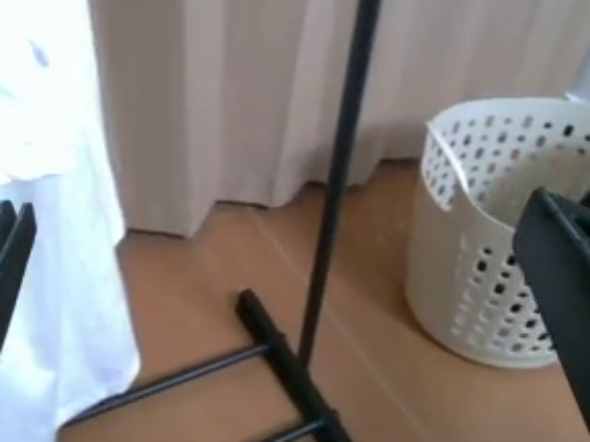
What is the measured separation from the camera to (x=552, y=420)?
3.663ft

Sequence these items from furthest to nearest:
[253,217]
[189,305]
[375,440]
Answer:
[253,217], [189,305], [375,440]

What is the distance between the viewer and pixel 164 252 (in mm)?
1297

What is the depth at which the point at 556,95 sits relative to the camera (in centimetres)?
166.1

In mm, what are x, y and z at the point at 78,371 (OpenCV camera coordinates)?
(-217, 150, 648)

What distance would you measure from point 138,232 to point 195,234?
0.12 meters

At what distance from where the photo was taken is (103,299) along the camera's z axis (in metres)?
0.62

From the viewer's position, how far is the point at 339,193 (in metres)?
0.81

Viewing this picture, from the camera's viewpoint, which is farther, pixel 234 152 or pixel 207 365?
pixel 234 152

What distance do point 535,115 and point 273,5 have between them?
50.2cm

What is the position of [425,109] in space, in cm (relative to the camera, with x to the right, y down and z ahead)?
(26.8, -23.6, 147.1)

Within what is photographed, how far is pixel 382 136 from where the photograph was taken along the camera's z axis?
1.43 meters

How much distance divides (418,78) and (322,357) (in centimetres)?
60.5

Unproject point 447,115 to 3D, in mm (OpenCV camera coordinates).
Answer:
(251, -177, 1174)

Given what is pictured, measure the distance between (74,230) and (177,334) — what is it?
63.8cm

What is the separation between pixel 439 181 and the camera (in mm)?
1036

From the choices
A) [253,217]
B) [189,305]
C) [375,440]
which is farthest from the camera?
[253,217]

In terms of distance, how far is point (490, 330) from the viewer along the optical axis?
1.10 metres

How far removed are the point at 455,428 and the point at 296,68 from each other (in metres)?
0.65

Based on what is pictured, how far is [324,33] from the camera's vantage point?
3.874 ft

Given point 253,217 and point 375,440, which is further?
point 253,217

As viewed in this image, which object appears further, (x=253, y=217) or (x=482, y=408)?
(x=253, y=217)

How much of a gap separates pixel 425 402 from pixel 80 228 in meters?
0.74
